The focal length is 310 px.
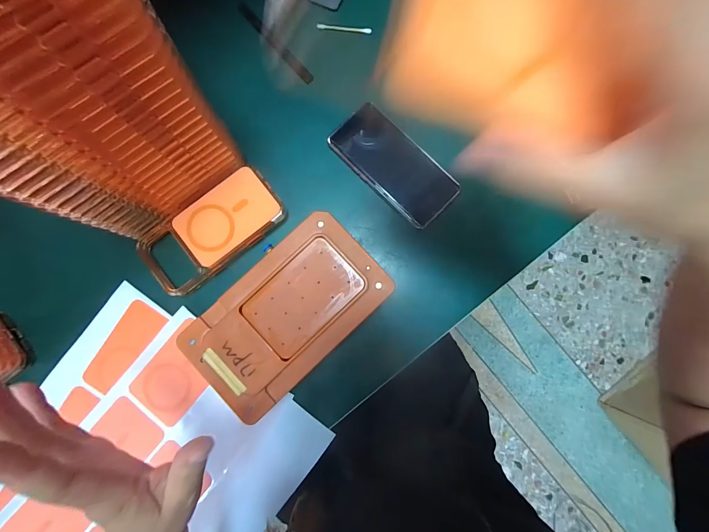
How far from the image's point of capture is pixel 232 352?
0.300m

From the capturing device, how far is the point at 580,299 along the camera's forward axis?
1129 millimetres

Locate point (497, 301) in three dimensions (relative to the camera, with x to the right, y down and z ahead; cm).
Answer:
(51.5, 12.7, 113.1)

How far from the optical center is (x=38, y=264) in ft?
1.343

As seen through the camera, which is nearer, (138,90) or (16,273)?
(138,90)

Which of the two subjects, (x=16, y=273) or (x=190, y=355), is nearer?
(x=190, y=355)

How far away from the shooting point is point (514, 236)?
377mm

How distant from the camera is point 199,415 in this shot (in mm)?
357

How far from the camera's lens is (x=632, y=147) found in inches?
5.05

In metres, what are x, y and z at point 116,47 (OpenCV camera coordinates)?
(-0.146, -0.134, 0.193)

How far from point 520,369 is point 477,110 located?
1.204m

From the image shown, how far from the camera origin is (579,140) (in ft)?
0.446

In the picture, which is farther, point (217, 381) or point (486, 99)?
point (217, 381)

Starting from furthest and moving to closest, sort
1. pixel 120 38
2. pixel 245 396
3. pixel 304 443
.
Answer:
1. pixel 304 443
2. pixel 245 396
3. pixel 120 38

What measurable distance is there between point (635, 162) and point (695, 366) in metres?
0.192

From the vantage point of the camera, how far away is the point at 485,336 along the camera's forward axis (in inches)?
44.32

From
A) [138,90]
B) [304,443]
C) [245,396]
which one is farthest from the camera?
[304,443]

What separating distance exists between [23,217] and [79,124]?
30.1 cm

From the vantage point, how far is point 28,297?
39.2 cm

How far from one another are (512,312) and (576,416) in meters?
0.431

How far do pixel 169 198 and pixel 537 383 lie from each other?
1255 millimetres

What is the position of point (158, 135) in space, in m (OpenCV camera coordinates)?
(-0.165, -0.110, 0.263)

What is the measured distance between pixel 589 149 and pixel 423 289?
26.5 cm
